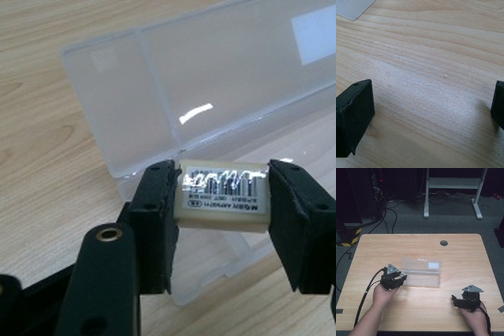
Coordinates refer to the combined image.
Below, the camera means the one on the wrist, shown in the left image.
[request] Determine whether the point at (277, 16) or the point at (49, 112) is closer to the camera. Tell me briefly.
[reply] The nearer one is the point at (277, 16).
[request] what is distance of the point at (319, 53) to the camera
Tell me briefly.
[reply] 0.208 m.
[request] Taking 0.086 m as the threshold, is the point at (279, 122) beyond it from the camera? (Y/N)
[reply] Y
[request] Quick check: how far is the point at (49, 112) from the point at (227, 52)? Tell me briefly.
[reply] About 0.132 m.
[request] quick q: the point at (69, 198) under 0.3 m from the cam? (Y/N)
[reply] Y
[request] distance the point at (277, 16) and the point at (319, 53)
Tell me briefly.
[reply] ~0.043 m
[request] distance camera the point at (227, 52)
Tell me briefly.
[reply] Somewhere near 0.184 m.
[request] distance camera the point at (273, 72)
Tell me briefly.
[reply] 0.197 m.
